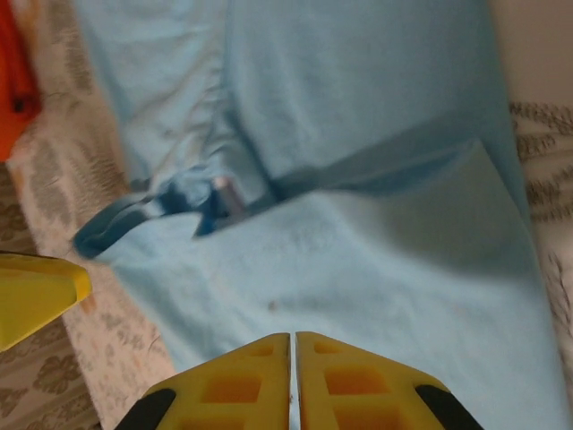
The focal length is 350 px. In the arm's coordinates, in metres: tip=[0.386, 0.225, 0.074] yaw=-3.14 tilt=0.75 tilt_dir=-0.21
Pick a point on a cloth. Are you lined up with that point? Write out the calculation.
Cloth: at (376, 260)
Spot straight below the gripper: (387, 278)
Error right in the image ≈ -0.003 m
Error up in the image ≈ 0.007 m
Image right, in the arm's axes = (cos(yaw), sin(yaw)) = (cos(-3.14), sin(-3.14)) = (-1.000, -0.002)
Image up, in the arm's axes = (-sin(yaw), cos(yaw)) = (0.002, -1.000)
Move = error right × image right + error up × image up = -0.003 × (-1.000, -0.002) + 0.007 × (0.002, -1.000) = (0.003, -0.007) m
New position = tip + move = (0.386, 0.225) + (0.003, -0.007) = (0.389, 0.218) m
Distance to move = √(0.003² + (-0.007)²) = 0.008 m
Lined up (within 0.02 m)? 0.008 < 0.02, so yes
